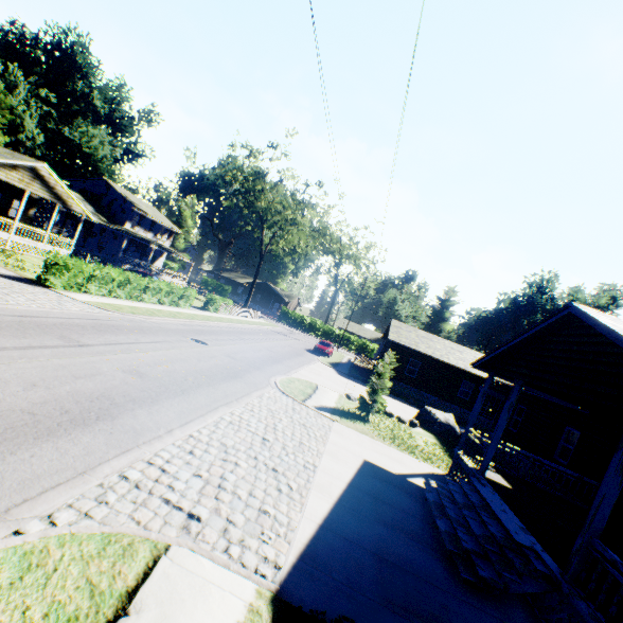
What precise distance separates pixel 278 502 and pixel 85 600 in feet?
12.9

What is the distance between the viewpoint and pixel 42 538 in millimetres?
4060

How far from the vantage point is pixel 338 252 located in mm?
79892

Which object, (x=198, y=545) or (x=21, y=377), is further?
(x=21, y=377)

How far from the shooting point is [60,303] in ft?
50.3

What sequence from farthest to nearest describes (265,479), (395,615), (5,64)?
(5,64) > (265,479) > (395,615)

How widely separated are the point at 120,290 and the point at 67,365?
46.1ft

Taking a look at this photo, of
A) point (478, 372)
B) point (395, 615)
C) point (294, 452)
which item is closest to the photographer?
point (395, 615)

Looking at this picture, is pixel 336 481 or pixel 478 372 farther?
pixel 478 372

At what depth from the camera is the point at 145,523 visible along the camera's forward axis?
5.00 metres

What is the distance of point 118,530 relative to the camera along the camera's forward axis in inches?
182

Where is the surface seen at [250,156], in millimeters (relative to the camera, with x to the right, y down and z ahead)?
(-7190, -18160, 40001)

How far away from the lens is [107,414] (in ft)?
25.0

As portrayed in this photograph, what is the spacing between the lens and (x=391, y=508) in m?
8.90

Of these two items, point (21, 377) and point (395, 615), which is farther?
point (21, 377)

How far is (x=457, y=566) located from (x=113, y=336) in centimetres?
1376

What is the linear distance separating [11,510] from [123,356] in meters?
8.11

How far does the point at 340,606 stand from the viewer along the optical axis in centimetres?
507

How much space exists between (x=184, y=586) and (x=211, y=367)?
37.1 feet

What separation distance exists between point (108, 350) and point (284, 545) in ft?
31.2

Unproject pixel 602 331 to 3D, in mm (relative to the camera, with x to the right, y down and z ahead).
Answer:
(6259, 434, 7506)

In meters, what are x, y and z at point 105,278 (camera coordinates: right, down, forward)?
(-12.59, -2.01, 20.34)

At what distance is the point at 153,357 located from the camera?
13134 millimetres
